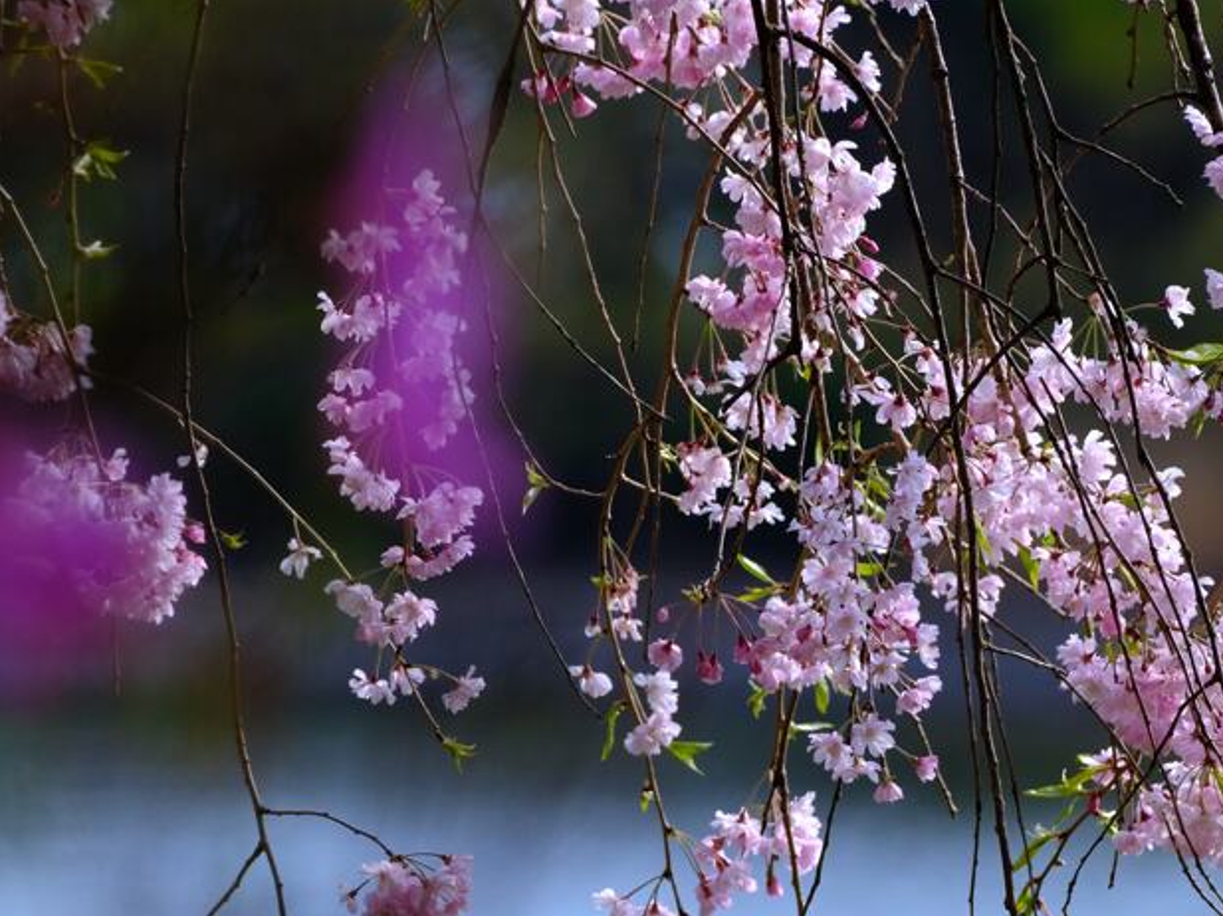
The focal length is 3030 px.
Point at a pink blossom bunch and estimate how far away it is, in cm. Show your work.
Location: (401, 423)
Edge pixels: (401, 183), (401, 694)
Span in pixels = 694 - 183 = 511 px
True span: about 28.0 cm
Distance = focal length * true span / span in pixels = 3030 * 28.0 / 511 = 166.0 cm
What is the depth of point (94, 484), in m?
1.62
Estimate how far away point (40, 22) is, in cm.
177.3
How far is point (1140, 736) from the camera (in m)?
1.60
